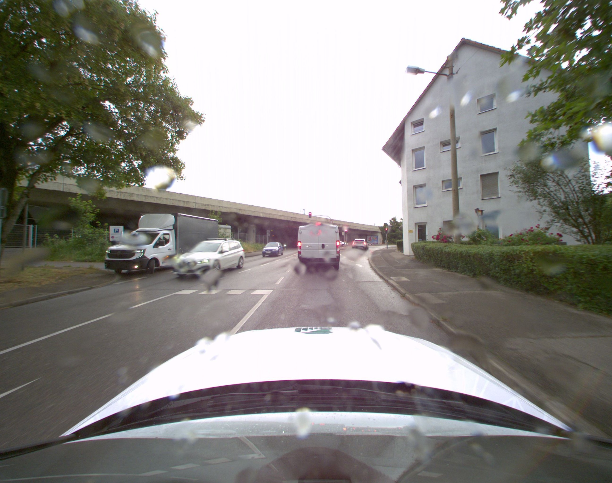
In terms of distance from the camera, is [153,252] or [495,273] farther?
[153,252]

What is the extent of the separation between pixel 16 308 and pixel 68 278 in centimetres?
433

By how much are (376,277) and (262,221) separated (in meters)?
36.8

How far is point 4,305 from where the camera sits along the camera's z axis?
5.78 m

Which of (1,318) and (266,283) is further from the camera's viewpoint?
(266,283)

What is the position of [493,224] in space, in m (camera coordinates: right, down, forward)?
(11.31, -0.94, 14.14)

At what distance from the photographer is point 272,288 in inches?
275

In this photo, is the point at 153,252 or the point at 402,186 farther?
the point at 402,186

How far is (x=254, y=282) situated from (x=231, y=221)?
35913mm

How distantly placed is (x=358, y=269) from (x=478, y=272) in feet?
16.7

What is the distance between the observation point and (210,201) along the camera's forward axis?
110ft

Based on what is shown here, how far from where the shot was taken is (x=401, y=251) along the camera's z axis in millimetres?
22357

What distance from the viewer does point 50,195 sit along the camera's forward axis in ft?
77.6

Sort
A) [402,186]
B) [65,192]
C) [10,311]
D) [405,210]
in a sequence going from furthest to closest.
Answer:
[65,192] > [402,186] > [405,210] > [10,311]

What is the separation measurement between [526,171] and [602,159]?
184 cm

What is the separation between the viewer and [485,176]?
566 inches

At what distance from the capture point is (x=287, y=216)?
4497 cm

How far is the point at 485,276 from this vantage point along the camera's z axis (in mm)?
7057

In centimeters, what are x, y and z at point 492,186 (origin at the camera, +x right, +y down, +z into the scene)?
(1124, -327, 1414)

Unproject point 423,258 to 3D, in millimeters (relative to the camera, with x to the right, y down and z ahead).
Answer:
(6126, 965, 12333)

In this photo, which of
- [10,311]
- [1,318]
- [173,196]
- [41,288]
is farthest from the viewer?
[173,196]

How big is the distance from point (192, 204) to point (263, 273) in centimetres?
2650

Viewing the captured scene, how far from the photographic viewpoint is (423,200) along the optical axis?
55.2ft
